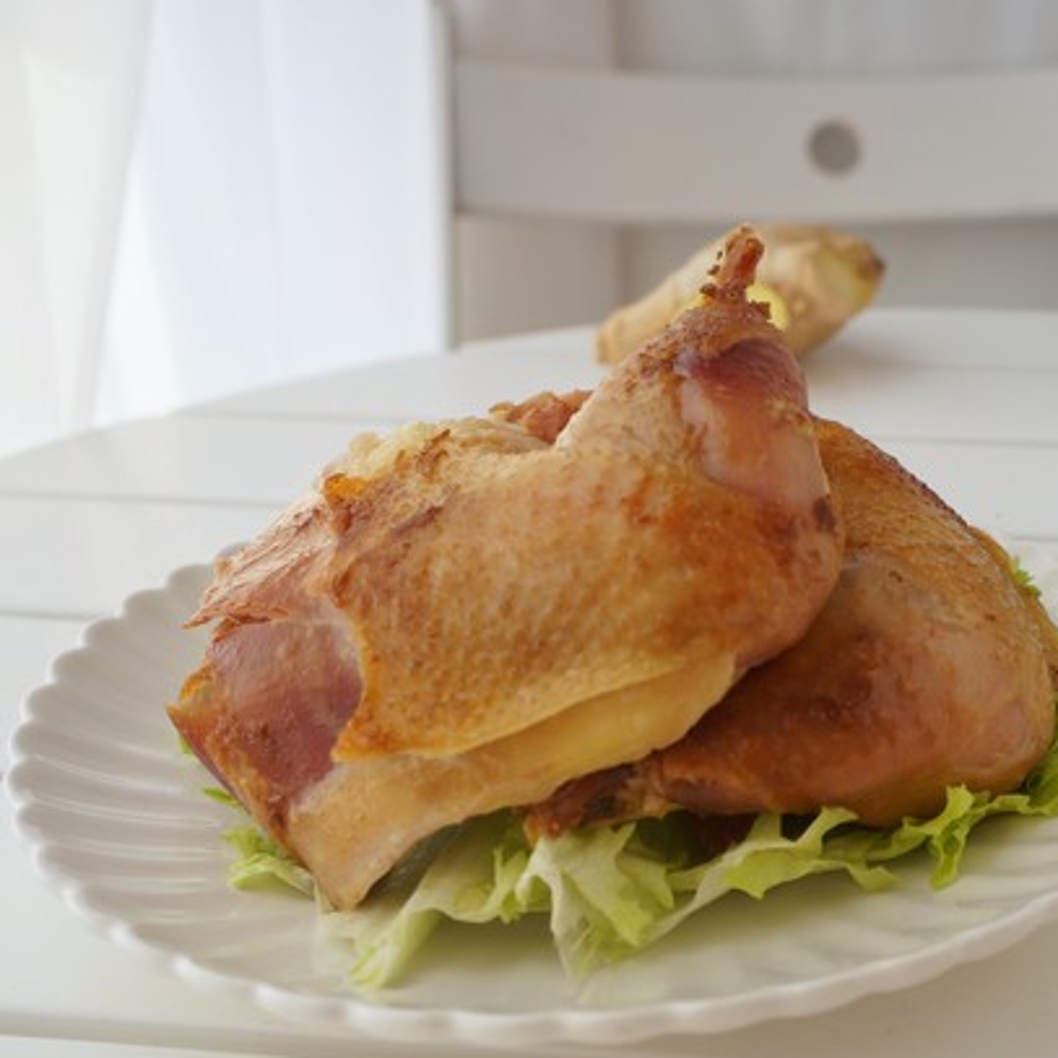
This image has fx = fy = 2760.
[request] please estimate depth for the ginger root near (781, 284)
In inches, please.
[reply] 34.7
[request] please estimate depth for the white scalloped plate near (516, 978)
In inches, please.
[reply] 17.9
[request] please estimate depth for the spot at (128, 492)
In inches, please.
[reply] 29.9
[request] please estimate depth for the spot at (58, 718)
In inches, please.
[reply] 20.8
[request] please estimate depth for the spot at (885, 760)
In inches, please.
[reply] 18.6
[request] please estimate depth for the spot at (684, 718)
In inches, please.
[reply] 18.1
